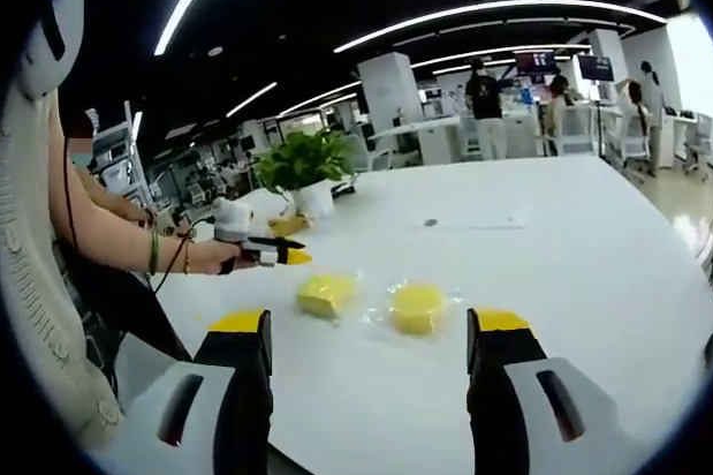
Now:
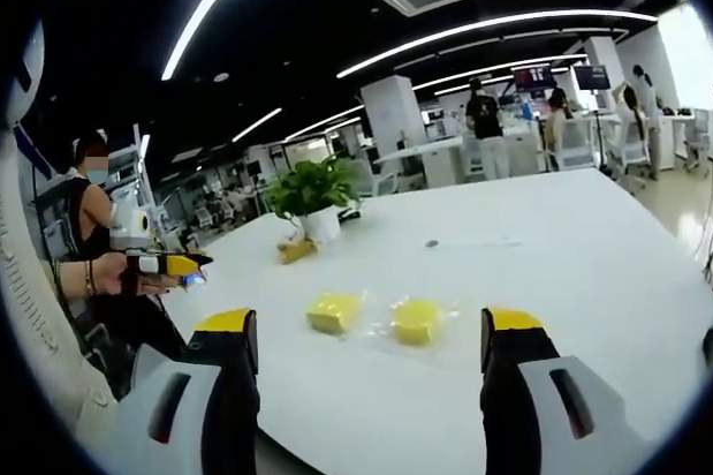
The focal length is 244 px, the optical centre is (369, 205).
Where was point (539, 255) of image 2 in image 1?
[545, 240]
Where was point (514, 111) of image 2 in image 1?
[513, 95]
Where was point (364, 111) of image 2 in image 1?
[361, 87]
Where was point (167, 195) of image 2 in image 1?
[160, 172]
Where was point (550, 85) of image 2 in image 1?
[552, 71]
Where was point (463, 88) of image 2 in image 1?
[463, 68]
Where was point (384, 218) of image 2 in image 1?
[379, 194]
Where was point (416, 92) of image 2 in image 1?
[414, 70]
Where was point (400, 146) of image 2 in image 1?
[396, 123]
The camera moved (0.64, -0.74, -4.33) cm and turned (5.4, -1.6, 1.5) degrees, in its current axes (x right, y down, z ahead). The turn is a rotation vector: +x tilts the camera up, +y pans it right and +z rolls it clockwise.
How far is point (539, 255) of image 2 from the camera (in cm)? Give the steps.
Same point in image 1: (545, 240)
Lens distortion: too large to triangulate
Depth by eye ~ 43.5 cm
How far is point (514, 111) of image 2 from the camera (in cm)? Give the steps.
Same point in image 1: (513, 95)
Lens distortion: too large to triangulate
Depth by eye ~ 460.5 cm
